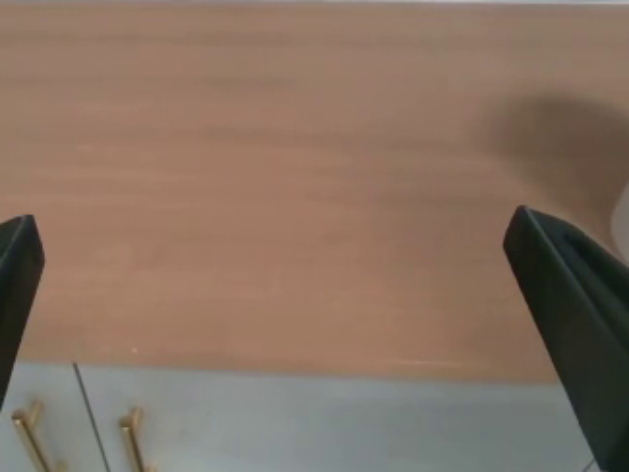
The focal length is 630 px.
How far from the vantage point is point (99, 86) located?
619mm

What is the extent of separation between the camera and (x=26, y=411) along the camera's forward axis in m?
0.418

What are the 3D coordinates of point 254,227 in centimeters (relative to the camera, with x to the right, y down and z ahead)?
(-4.7, -0.7, 47.2)

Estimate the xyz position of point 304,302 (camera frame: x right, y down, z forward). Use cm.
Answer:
(-0.8, 4.4, 41.9)

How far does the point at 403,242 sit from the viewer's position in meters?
0.472

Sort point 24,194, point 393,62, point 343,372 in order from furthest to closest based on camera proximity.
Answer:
point 393,62
point 24,194
point 343,372

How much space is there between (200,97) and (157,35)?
154mm

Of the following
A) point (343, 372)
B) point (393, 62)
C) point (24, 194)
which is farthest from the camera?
point (393, 62)

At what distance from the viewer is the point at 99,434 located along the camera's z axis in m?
0.445

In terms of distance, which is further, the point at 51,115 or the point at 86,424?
the point at 51,115

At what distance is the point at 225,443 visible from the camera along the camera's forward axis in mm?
460

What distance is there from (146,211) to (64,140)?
132 mm

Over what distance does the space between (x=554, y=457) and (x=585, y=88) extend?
0.371m

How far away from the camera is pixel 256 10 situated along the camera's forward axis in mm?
781

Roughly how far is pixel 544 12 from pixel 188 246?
595mm

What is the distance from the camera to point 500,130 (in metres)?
0.600

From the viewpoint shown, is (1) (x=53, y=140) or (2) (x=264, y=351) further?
(1) (x=53, y=140)

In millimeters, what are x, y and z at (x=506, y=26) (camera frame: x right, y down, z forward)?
(220, -246, 781)

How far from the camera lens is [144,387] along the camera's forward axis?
40.1 cm

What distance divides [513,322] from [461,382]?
5.9 centimetres

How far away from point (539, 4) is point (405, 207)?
1.560 ft

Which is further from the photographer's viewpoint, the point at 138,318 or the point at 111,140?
the point at 111,140

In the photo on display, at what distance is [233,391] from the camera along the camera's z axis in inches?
16.07
